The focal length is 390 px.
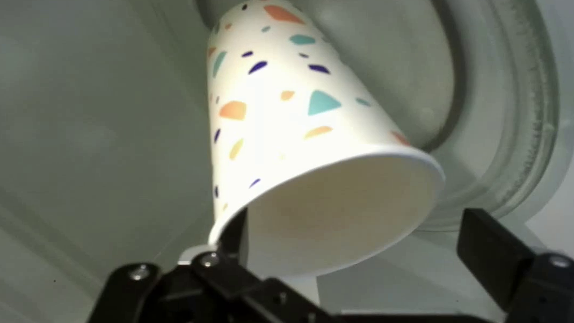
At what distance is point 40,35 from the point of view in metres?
0.296

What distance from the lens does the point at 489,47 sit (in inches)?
6.39

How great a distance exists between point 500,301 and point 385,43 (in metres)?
0.123

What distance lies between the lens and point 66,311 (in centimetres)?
24.7

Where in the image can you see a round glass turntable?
[546, 115]

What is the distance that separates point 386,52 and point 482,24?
48 millimetres

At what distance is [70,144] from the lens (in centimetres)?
32.2

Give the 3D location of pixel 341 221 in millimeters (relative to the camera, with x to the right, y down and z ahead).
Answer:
(27, 30, 197)

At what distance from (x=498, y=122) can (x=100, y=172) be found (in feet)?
1.003

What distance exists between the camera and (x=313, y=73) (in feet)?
0.540

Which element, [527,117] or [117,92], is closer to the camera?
[527,117]

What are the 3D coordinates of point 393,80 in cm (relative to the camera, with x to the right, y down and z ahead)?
(5.5, -4.2, 20.9)

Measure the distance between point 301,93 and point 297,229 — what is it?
0.250 feet

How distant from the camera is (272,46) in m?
0.184

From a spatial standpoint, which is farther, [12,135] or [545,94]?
[12,135]

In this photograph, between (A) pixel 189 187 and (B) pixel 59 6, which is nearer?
(B) pixel 59 6

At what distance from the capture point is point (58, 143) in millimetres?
316

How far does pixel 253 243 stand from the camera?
7.39 inches

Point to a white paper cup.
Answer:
[277,93]
